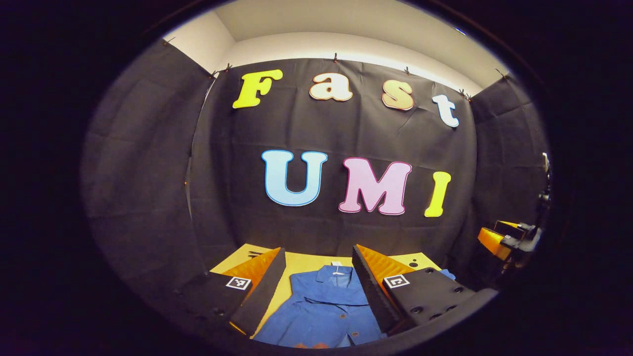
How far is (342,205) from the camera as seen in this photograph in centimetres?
77.9

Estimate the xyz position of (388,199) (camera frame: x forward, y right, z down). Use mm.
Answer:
(765, 370, 104)

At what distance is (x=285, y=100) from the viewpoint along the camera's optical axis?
732mm

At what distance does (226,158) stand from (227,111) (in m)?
0.332

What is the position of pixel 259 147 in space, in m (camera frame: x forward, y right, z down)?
(0.761, -0.302, -0.202)

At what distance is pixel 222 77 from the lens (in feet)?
2.318

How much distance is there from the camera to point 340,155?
2.484 feet

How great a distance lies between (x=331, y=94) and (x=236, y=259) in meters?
1.095

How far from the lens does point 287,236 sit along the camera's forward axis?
0.813m

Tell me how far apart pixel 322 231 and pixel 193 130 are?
1038 mm

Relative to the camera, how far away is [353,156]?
0.754 metres

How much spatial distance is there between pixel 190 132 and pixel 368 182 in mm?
1089

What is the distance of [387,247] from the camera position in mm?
802

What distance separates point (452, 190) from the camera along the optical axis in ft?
2.395

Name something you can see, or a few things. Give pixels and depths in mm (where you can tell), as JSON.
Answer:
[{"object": "table", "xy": [306, 261], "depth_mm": 728}, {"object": "blue jacket", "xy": [326, 309]}]
